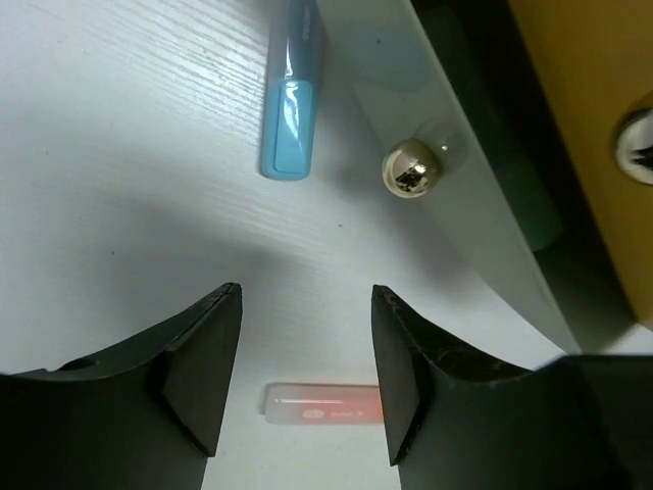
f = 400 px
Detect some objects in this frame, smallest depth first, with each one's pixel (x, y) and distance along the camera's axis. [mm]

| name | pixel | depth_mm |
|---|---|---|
| yellow drawer | [592, 59] | 97 |
| white drawer | [399, 80] | 132 |
| blue highlighter | [297, 38] | 177 |
| pink highlighter | [285, 403] | 235 |

